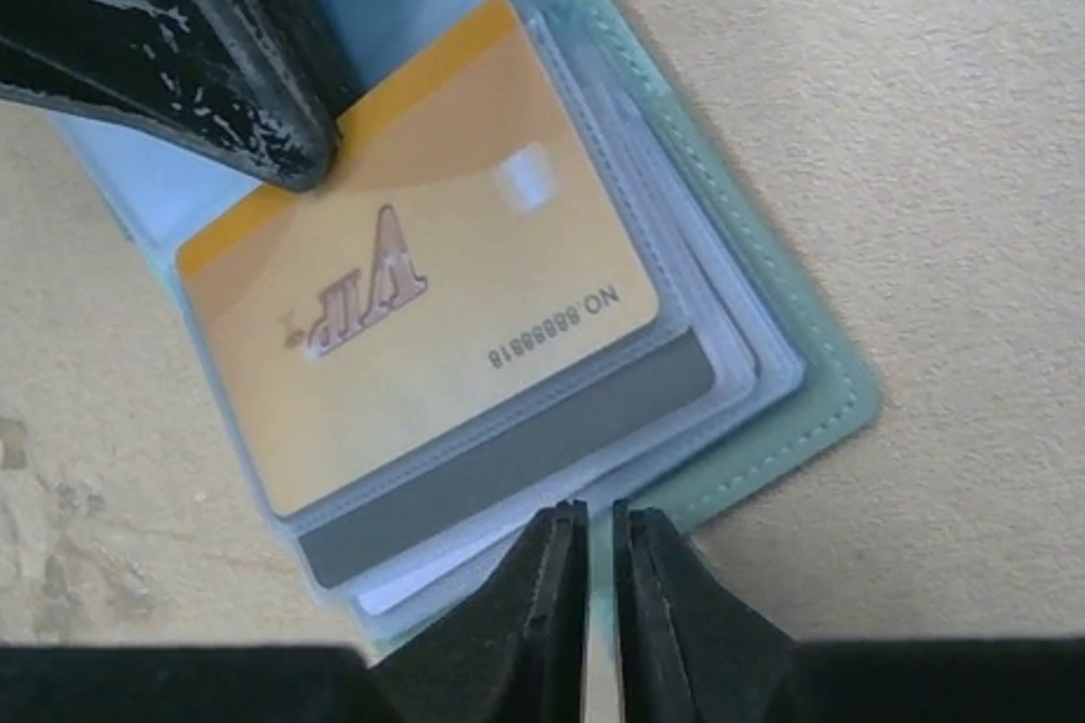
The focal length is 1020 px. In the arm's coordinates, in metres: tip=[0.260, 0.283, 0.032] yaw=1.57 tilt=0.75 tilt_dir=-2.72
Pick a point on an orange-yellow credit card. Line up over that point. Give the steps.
Orange-yellow credit card: at (400, 292)
Where the gripper would land: (652, 510)
Gap right in the image ≈ -0.039 m
Gap up in the image ≈ 0.036 m
Image right, in the arm's axes = (cos(yaw), sin(yaw)) = (cos(1.57), sin(1.57)) = (0.001, 1.000)
Image up, in the arm's axes = (-sin(yaw), cos(yaw)) = (-1.000, 0.001)
Move = gap right × image right + gap up × image up = -0.039 × (0.001, 1.000) + 0.036 × (-1.000, 0.001) = (-0.036, -0.039) m
New position = tip + move = (0.260, 0.283) + (-0.036, -0.039) = (0.224, 0.244) m
Length of the move = √((-0.036)² + (-0.039)²) = 0.053 m
Already lined up (within 0.02 m)? 0.053 ≥ 0.02, so no
